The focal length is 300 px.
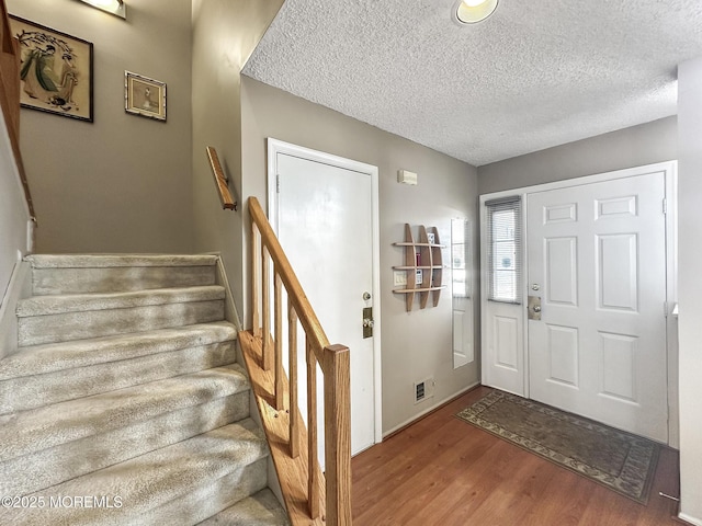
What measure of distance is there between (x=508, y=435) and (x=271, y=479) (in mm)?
1925

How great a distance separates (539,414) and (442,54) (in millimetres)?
2880

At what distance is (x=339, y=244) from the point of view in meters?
2.08

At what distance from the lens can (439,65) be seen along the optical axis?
63.7 inches

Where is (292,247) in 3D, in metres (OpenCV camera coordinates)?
(-0.36, -0.10, 1.85)

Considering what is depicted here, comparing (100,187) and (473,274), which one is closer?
(100,187)

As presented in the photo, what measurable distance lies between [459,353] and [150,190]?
327cm

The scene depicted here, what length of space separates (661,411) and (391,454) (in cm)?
201

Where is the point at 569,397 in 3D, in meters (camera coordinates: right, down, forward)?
(1.93, 1.19, 2.63)

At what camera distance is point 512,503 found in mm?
1694

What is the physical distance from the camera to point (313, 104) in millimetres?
1979

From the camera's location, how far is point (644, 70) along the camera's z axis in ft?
5.47

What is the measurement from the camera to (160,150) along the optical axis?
2.63 m

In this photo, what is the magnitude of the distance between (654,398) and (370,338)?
2.16 meters

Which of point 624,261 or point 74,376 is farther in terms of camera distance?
point 624,261

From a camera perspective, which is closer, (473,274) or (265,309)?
(265,309)

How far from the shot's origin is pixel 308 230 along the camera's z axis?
192 cm

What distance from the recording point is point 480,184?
3320 millimetres

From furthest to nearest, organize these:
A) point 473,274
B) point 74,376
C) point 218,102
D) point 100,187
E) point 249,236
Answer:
point 473,274 > point 100,187 > point 218,102 > point 249,236 > point 74,376

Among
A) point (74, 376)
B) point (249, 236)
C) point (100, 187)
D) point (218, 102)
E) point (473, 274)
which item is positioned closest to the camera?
point (74, 376)

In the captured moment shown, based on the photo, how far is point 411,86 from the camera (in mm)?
1812

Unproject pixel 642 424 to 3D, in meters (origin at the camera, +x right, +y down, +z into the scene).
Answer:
(2.21, 1.23, 2.27)

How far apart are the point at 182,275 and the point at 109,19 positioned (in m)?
2.27
